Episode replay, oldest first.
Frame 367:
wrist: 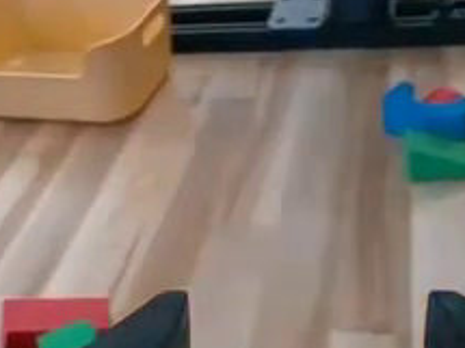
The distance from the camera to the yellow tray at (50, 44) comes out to 70.6cm.
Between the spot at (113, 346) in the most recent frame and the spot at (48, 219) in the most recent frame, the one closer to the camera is the spot at (113, 346) in the most recent frame.
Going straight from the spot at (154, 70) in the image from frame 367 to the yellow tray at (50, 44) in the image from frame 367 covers 15.3cm.
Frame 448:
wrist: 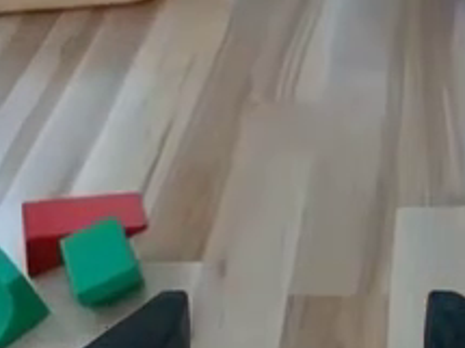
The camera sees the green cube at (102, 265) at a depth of 31.4cm.
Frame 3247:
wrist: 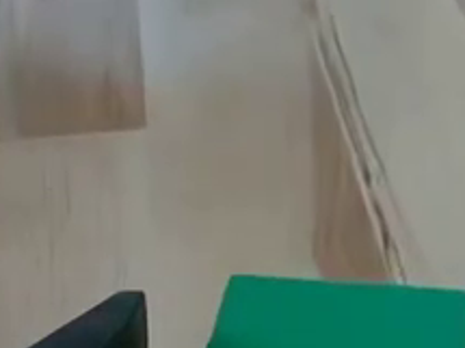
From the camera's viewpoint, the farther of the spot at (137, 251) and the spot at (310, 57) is the spot at (310, 57).
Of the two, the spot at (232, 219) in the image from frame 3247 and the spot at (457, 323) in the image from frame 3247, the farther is the spot at (232, 219) in the image from frame 3247.
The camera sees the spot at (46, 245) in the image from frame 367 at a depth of 47.3cm.
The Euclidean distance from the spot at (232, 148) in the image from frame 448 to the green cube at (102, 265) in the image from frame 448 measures 10.5cm.
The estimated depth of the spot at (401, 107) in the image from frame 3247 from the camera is 16.5cm.
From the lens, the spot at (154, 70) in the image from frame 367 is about 61.0cm away.
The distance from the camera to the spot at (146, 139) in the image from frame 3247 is 15.7cm.
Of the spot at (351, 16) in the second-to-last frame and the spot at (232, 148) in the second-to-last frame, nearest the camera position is the spot at (232, 148) in the second-to-last frame.
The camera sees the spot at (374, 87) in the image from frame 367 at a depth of 58.9cm.
